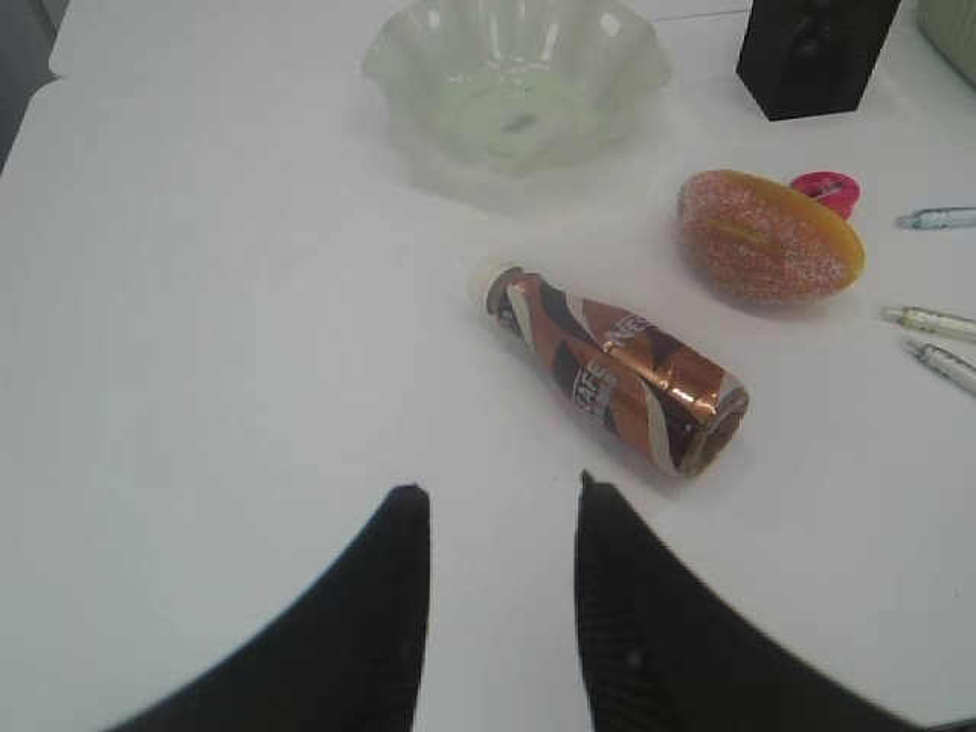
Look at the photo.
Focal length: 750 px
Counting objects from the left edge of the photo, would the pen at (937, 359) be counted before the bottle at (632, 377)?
no
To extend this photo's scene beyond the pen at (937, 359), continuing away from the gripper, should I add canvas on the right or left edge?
right
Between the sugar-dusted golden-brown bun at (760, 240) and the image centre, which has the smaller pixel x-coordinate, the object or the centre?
the centre
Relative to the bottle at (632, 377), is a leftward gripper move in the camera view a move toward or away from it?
away from
